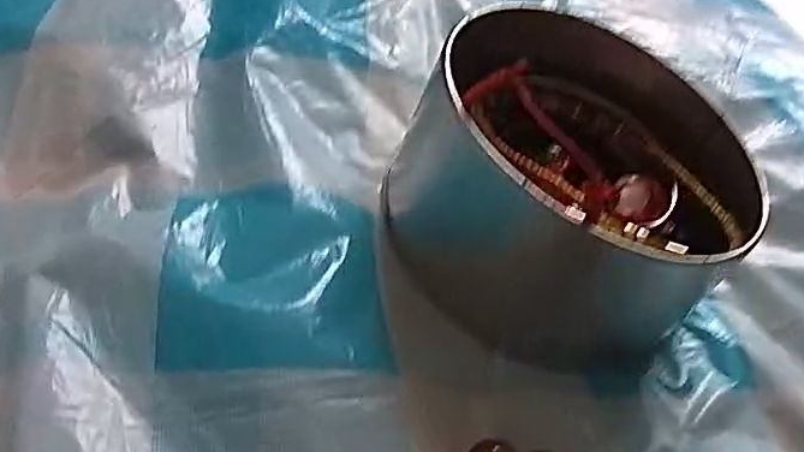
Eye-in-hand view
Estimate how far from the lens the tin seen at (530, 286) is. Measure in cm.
17.5 cm

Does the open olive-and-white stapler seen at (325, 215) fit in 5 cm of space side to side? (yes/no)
not found

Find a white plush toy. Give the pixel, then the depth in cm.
not found

